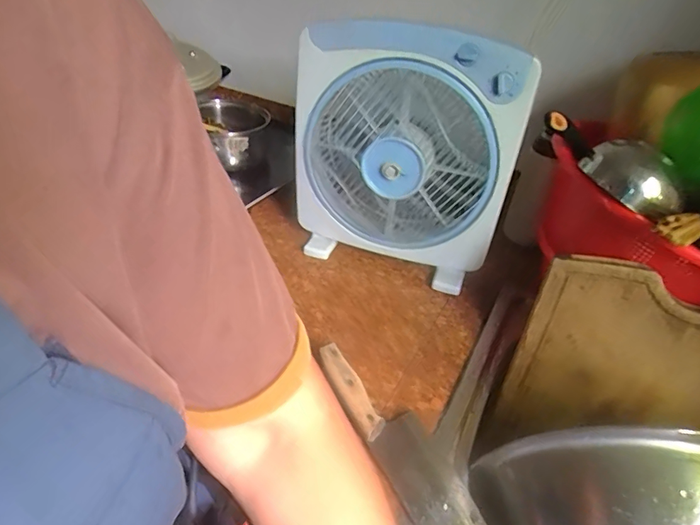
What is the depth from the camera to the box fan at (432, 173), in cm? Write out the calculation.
Edges: (431, 25), (432, 289)
True span across the line of sight ≈ 38.2 cm
Apparent span = √((432 - 431)² + (289 - 25)²) = 264 px
Focal length ≈ 450 px
Distance from the camera = focal length × true span / apparent span = 450 × 38.2 / 264 = 65.1 cm
